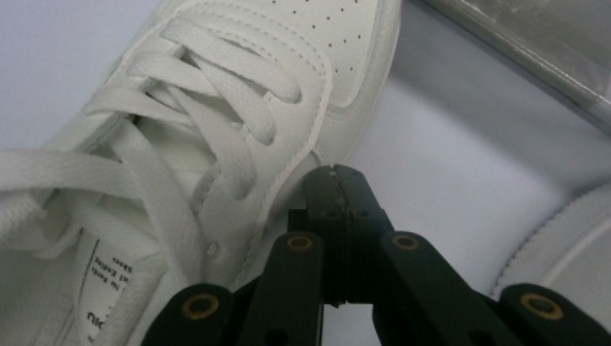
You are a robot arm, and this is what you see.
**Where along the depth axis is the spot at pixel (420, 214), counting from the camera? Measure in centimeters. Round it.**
16 cm

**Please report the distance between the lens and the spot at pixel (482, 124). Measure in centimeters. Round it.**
16 cm

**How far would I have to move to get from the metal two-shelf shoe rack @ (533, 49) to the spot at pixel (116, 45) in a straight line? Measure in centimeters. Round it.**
22 cm

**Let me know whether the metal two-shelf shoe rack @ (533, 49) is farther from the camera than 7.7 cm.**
Yep

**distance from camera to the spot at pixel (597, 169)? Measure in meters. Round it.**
0.16 m

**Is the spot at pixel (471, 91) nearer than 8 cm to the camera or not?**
Nope

